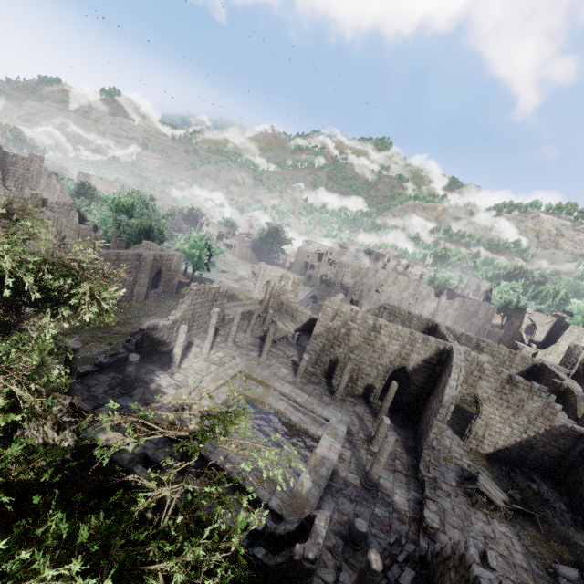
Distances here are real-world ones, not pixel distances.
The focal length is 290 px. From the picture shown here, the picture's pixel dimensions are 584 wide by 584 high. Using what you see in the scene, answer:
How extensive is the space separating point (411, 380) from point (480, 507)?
8.69 metres

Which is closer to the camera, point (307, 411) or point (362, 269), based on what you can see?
point (307, 411)

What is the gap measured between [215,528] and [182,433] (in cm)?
129

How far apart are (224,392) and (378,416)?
1142cm

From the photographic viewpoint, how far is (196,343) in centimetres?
2453

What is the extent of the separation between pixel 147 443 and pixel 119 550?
41.2 ft

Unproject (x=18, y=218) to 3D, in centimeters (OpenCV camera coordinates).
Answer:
(-1068, -287, 1141)

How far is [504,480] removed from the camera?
1970 centimetres

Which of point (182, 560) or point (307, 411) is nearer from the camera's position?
point (182, 560)

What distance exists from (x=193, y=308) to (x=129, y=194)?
128ft

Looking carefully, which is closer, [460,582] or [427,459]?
[460,582]

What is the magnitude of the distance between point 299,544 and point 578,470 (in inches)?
936

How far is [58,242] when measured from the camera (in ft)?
122

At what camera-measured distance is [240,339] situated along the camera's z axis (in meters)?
28.1

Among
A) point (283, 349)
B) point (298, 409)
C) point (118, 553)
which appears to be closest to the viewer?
point (118, 553)

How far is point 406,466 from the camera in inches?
715

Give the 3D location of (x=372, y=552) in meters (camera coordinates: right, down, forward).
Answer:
(2.41, 7.78, 8.72)

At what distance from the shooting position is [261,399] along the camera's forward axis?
2050 cm

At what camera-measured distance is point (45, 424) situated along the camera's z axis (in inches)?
343

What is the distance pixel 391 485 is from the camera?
1614cm

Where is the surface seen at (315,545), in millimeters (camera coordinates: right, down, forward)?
(458, 4986, 5750)

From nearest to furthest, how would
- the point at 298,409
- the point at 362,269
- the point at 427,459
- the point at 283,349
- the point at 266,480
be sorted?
the point at 266,480 → the point at 427,459 → the point at 298,409 → the point at 283,349 → the point at 362,269

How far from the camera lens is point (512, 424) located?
837 inches
